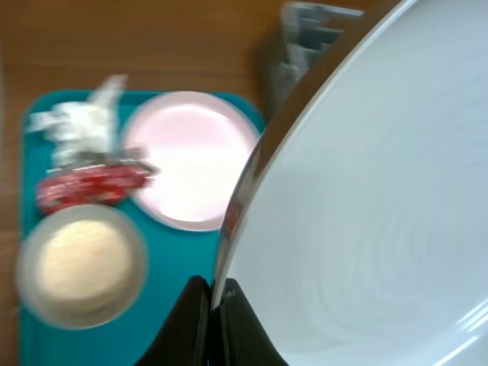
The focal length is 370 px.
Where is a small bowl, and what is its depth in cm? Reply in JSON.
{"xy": [56, 315], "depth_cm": 35.6}
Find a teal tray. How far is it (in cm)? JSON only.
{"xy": [109, 345], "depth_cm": 39.0}
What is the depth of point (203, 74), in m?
0.539
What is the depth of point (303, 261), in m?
0.102
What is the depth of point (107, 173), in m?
0.378
